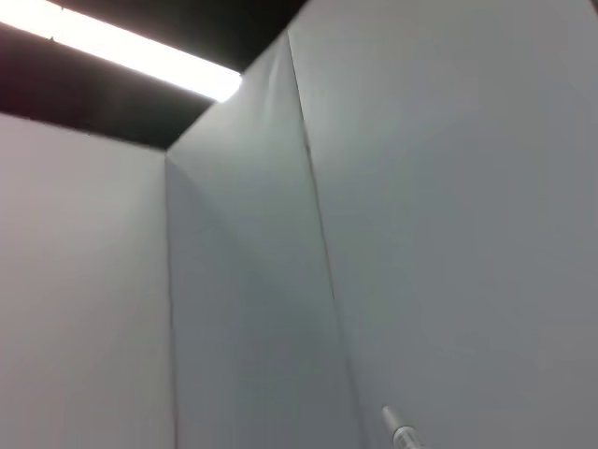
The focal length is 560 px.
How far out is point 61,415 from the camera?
869mm

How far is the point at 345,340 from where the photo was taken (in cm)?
69.1

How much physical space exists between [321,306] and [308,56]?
1.268ft

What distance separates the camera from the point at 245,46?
328.9 centimetres

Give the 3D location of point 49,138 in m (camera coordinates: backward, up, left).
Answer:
(-1.087, 0.166, 0.488)

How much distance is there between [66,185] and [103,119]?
7.841ft

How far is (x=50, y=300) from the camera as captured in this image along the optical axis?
3.101 ft

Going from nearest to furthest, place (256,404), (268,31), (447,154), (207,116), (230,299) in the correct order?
(447,154)
(256,404)
(230,299)
(207,116)
(268,31)

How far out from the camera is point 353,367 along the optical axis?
0.67 m

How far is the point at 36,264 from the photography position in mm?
962

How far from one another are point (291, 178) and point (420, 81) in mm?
252

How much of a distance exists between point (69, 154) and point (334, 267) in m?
0.64

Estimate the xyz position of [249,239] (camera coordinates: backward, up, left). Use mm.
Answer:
(-898, -22, 88)

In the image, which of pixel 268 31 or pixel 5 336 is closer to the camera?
pixel 5 336

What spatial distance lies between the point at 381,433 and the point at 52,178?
2.512 ft

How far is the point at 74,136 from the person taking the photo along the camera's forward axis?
111.8 centimetres

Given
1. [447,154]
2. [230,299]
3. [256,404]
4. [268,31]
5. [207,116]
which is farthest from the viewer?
[268,31]

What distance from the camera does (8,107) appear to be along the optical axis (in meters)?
3.06

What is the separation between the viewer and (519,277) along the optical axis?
52.1cm

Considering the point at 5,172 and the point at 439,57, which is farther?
the point at 5,172

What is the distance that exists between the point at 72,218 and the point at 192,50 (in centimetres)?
241.6

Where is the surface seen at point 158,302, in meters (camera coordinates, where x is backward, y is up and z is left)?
(-1.045, -0.141, 0.271)

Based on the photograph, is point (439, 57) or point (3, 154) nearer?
point (439, 57)
